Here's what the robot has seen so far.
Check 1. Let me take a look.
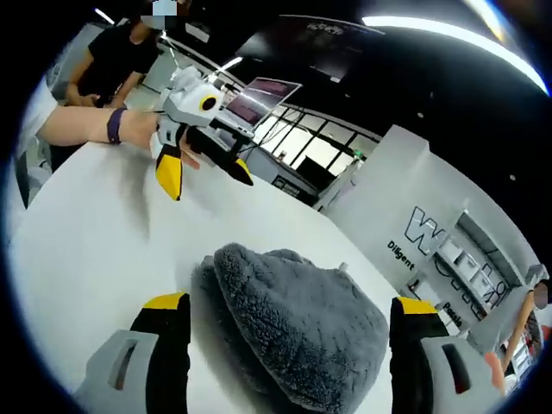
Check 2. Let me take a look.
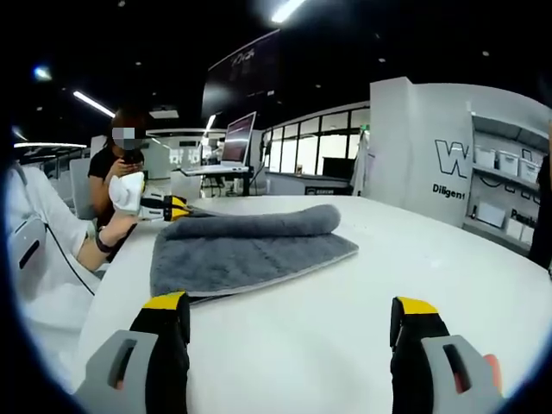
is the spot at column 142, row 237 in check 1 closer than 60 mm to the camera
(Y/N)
N

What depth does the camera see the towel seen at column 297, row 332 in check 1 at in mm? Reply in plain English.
The camera sees the towel seen at column 297, row 332 in check 1 at a depth of 92 mm.

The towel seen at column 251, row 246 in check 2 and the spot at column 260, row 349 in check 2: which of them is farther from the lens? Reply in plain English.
Depth comparison of the towel seen at column 251, row 246 in check 2 and the spot at column 260, row 349 in check 2: the farther is the towel seen at column 251, row 246 in check 2.

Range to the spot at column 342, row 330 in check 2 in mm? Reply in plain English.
The spot at column 342, row 330 in check 2 sits 160 mm from the camera.

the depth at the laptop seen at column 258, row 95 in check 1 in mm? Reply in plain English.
The laptop seen at column 258, row 95 in check 1 appears at a camera distance of 590 mm.

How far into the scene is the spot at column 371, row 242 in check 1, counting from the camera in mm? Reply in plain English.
The spot at column 371, row 242 in check 1 lies at roughly 2451 mm from the camera.

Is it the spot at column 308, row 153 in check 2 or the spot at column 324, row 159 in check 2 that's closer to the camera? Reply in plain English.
When the spot at column 308, row 153 in check 2 and the spot at column 324, row 159 in check 2 are compared by distance to the camera, the closer is the spot at column 324, row 159 in check 2.

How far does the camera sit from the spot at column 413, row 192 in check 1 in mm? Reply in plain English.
The spot at column 413, row 192 in check 1 lies at roughly 2212 mm from the camera.

